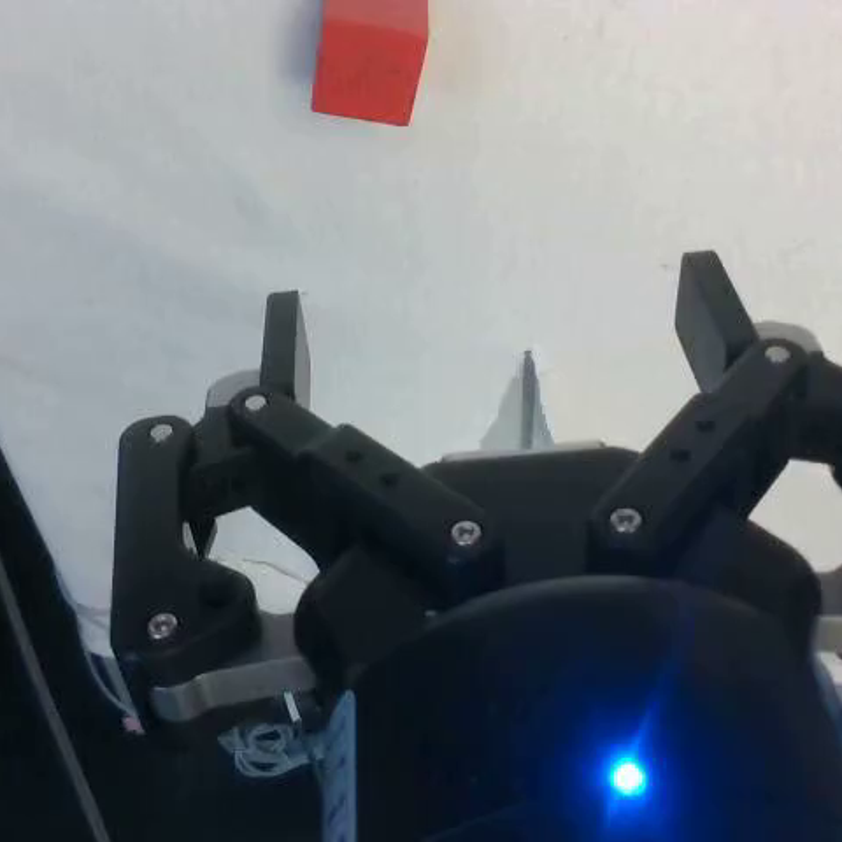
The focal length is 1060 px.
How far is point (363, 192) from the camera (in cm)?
61.4
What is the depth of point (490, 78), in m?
0.563
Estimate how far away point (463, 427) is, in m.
0.755
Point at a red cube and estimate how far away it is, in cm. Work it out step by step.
Position in the image: (376, 39)
Edge pixels: (319, 51), (422, 64)
Apparent size = √((422 − 319)² + (64 − 51)²) = 104 px
Actual size ≈ 4.8 cm
Depth = focal length × actual size / apparent size = 1060 × 4.8 / 104 = 48.9 cm
